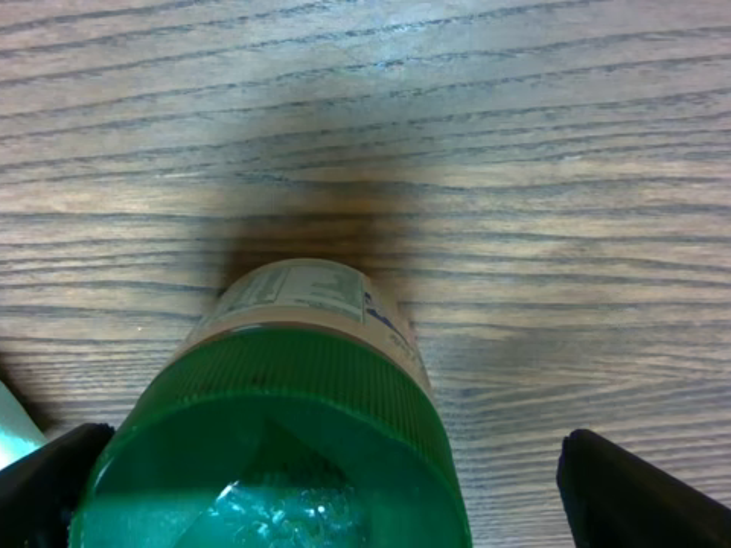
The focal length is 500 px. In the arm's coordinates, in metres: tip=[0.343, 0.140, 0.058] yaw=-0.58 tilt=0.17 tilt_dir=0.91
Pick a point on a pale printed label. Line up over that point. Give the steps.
Pale printed label: pixel (309, 291)
Where the gripper would land: (340, 452)
Gap right in the picture ~ -0.006 m
Gap up in the picture ~ 0.024 m
Picture right, in the arm's axes = (cos(yaw), sin(yaw)) = (cos(-0.58), sin(-0.58)) = (0.836, -0.548)
Picture up, in the arm's axes = (-sin(yaw), cos(yaw)) = (0.548, 0.836)
Move = gap right * picture right + gap up * picture up = -0.006 * (0.836, -0.548) + 0.024 * (0.548, 0.836) = (0.008, 0.023) m
New position = tip + move = (0.343, 0.140) + (0.008, 0.023) = (0.351, 0.163) m
Length of the move = sqrt(0.008**2 + 0.023**2) = 0.024 m
Already lined up (within 0.02 m)? 0.024 >= 0.02, so no
